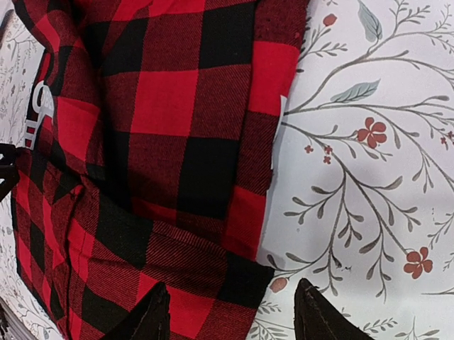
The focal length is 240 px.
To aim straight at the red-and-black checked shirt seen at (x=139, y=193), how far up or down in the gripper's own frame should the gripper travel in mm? 17 millimetres up.
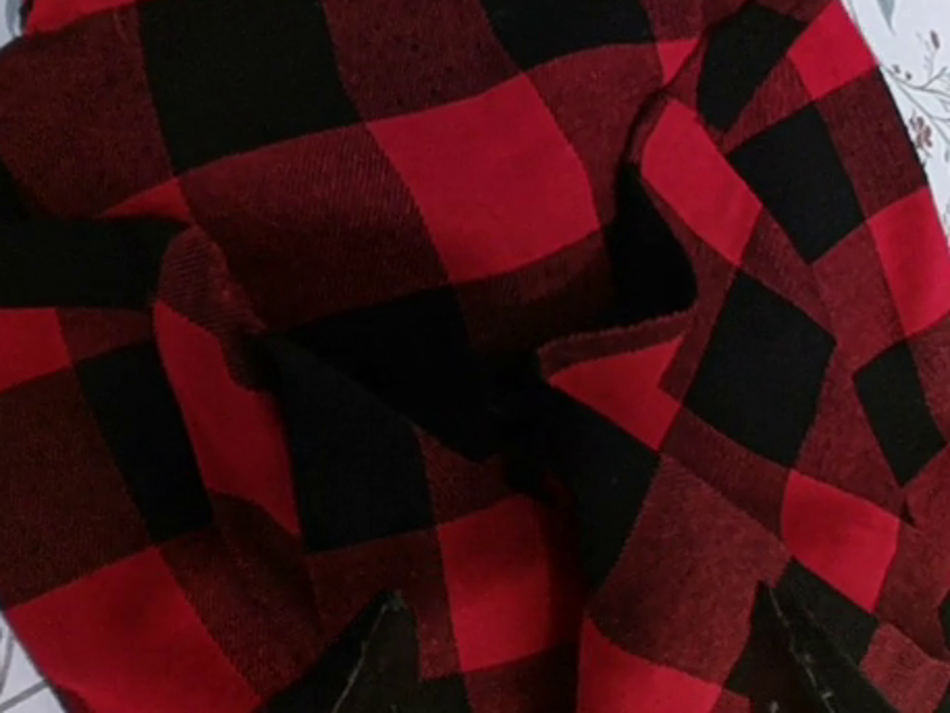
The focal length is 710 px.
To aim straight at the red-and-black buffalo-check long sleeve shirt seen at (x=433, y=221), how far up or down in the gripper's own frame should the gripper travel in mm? 37 millimetres up.
